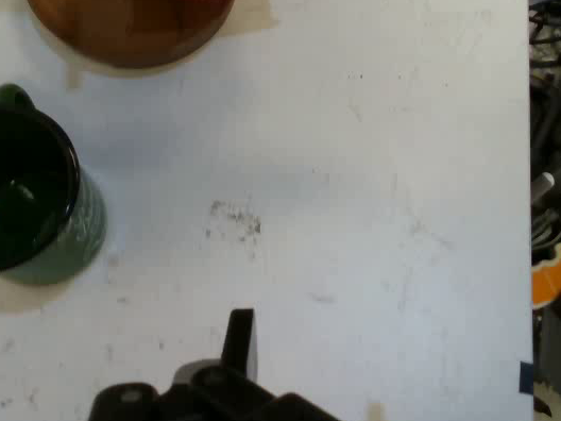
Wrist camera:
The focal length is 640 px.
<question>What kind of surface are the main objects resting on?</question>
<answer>They are resting on a flat white surface with smudges and scuff marks.</answer>
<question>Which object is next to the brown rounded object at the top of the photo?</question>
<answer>A green mug is next to the brown rounded object.</answer>
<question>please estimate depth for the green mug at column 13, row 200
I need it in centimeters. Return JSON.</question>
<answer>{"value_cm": 41.1}</answer>
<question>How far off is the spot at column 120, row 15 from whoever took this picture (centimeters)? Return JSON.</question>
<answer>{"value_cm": 43.3}</answer>
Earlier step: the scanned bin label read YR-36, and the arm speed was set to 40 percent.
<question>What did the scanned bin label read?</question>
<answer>The scanned bin label read YR-36.</answer>
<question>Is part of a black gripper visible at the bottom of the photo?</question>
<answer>Yes, part of a black gripper is visible at the bottom.</answer>
